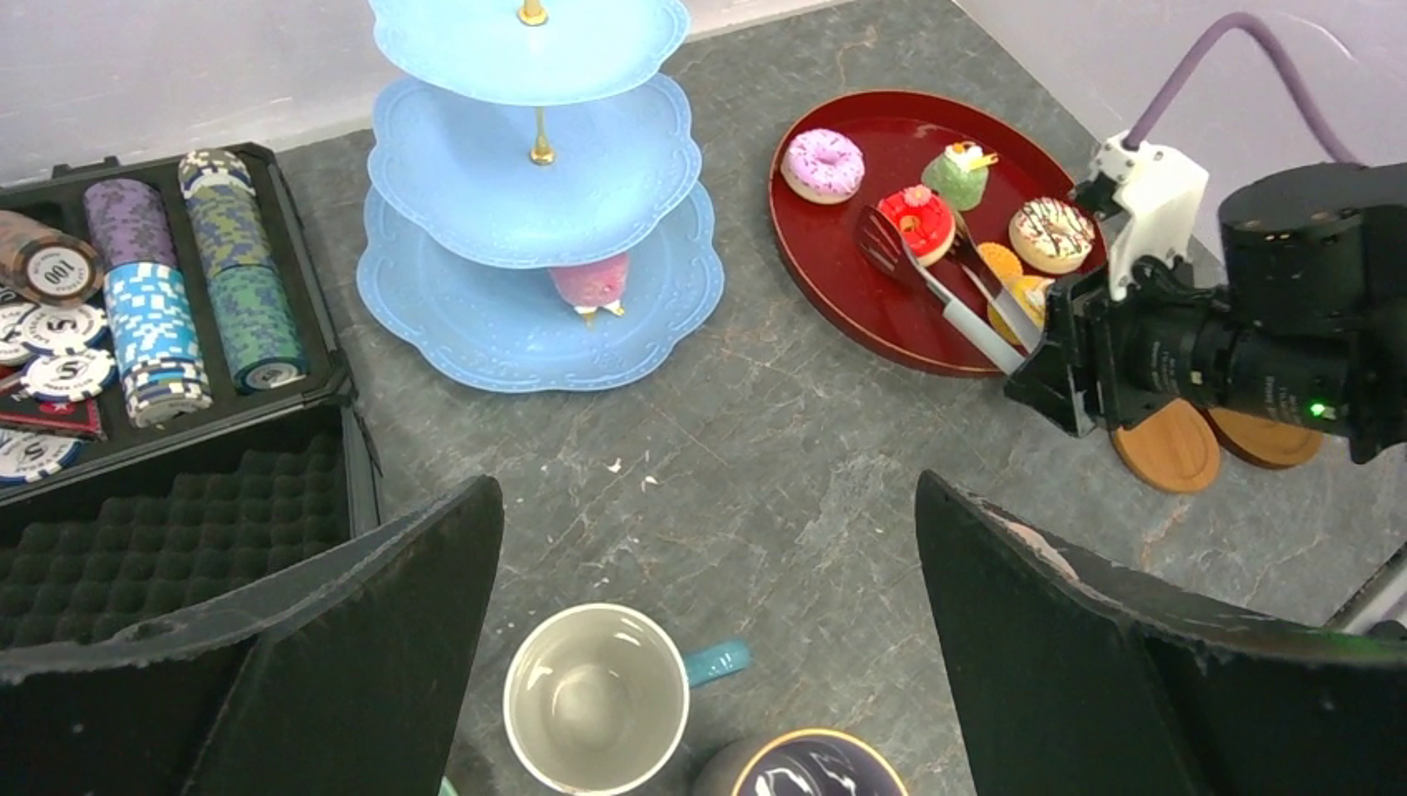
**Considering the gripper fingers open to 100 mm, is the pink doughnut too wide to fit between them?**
no

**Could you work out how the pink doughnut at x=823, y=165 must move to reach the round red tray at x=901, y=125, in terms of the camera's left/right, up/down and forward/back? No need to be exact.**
right 86 mm, up 65 mm, forward 81 mm

